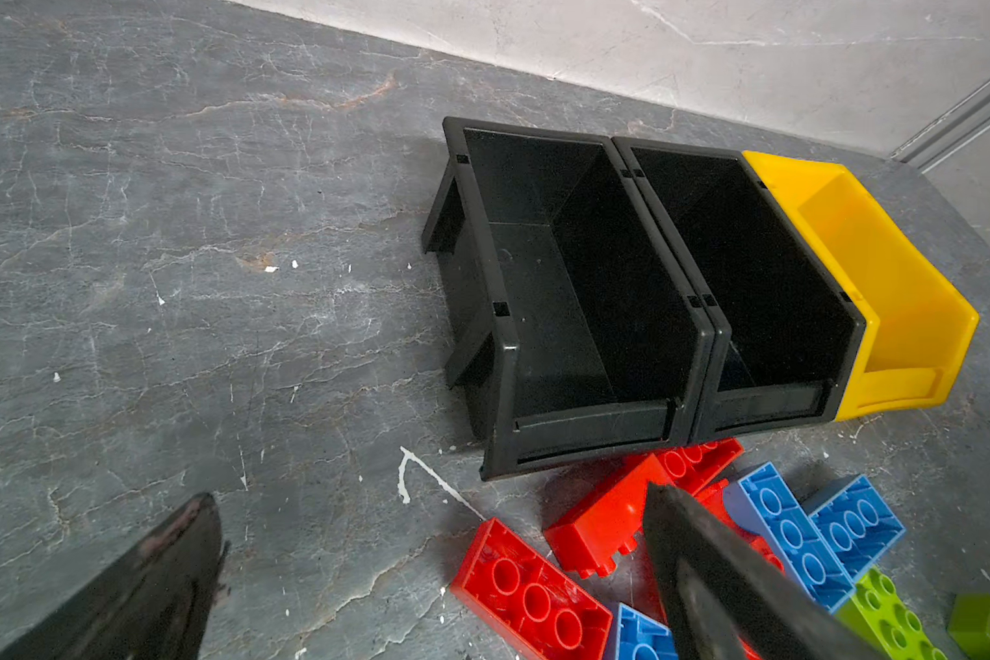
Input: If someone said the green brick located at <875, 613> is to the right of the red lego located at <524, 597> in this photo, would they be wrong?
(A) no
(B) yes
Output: A
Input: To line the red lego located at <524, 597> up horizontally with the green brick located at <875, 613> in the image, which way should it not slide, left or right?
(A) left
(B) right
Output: A
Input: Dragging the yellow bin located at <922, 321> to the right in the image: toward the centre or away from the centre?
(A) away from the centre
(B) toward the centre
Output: A
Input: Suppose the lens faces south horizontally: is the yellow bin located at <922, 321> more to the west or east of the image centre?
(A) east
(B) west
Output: B
